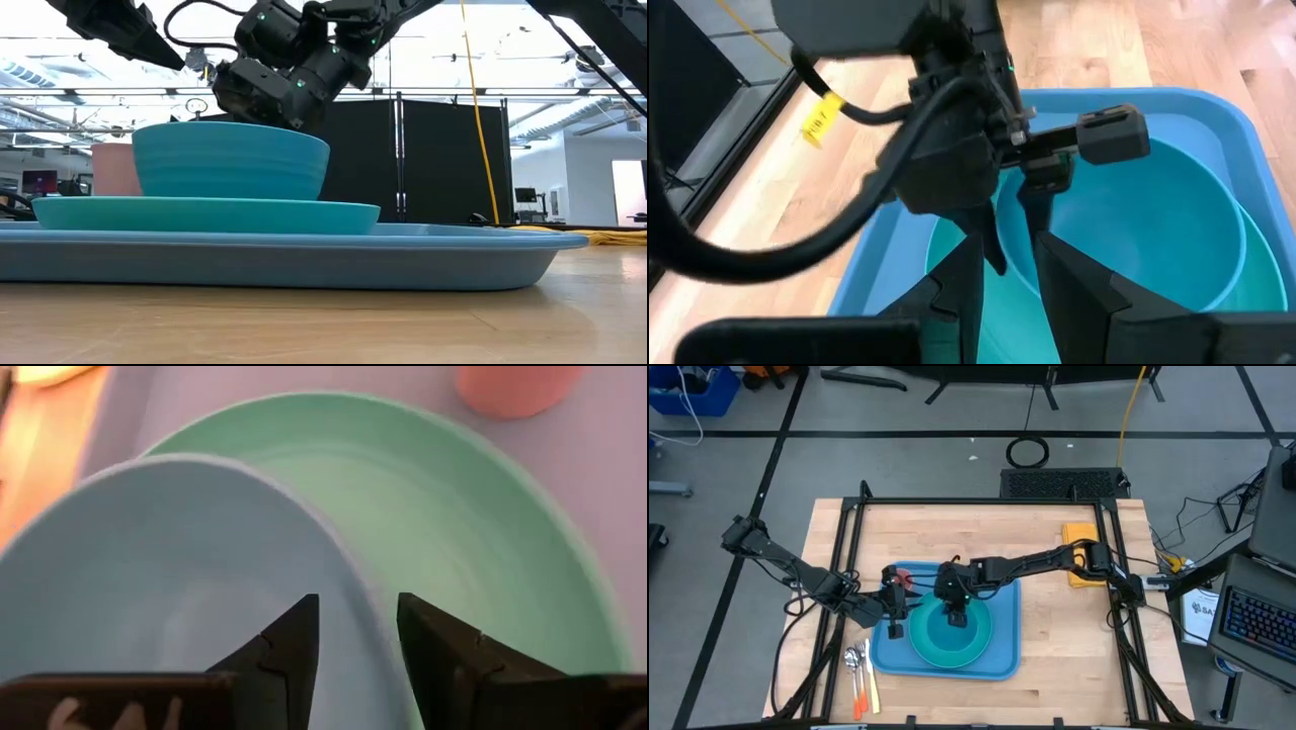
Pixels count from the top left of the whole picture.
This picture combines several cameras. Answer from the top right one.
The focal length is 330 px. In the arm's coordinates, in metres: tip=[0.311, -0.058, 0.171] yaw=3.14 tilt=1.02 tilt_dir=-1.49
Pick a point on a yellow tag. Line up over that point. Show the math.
Yellow tag: pixel (819, 116)
Going straight down, the gripper lands at: (1022, 352)
Offset right in the picture ≈ -0.101 m
Offset up in the picture ≈ 0.093 m
Picture right, in the arm's axes = (cos(yaw), sin(yaw)) = (cos(3.14), sin(3.14)) = (-1.000, 0.002)
Picture up, in the arm's axes = (-sin(yaw), cos(yaw)) = (-0.002, -1.000)
Move = offset right × picture right + offset up × picture up = -0.101 × (-1.000, 0.002) + 0.093 × (-0.002, -1.000) = (0.101, -0.093) m
Goal = tip + move = (0.311, -0.058) + (0.101, -0.093) = (0.412, -0.151) m
Distance to move = √(0.101² + (-0.093)²) = 0.137 m
Lined up to begin with (within 0.02 m)? 0.137 ≥ 0.02, so no
